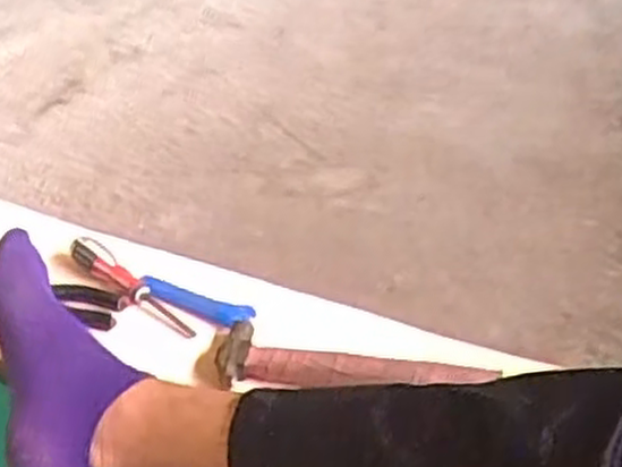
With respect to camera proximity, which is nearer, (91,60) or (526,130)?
(526,130)

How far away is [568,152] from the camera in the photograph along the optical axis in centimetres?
97.5

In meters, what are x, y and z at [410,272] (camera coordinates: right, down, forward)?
(0.103, 0.040, 0.916)

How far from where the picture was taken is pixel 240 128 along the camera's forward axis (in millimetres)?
1115

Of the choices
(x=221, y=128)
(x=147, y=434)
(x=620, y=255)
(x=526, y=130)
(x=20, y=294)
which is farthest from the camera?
(x=221, y=128)

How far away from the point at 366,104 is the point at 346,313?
34.7cm

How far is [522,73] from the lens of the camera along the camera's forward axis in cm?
106.9

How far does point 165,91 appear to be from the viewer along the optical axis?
1.189 metres

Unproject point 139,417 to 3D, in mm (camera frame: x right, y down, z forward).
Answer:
(-131, 142, 690)

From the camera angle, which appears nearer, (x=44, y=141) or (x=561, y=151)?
(x=561, y=151)

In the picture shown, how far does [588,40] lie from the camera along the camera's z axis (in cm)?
112.6

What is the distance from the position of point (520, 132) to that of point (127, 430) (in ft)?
1.819

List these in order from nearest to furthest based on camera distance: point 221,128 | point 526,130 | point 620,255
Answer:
point 620,255 < point 526,130 < point 221,128

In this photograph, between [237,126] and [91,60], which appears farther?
[91,60]

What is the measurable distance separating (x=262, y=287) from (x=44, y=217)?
0.868ft

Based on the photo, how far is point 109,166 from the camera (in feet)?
3.500

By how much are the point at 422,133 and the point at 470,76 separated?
0.088 metres

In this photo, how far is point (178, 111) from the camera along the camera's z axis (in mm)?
1114

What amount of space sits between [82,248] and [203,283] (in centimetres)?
12.6

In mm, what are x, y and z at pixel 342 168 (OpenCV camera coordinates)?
(37, -76, 1040)

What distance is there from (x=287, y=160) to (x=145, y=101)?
0.227 metres

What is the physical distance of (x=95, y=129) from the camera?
112.5cm

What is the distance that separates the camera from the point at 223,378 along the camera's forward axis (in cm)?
77.3
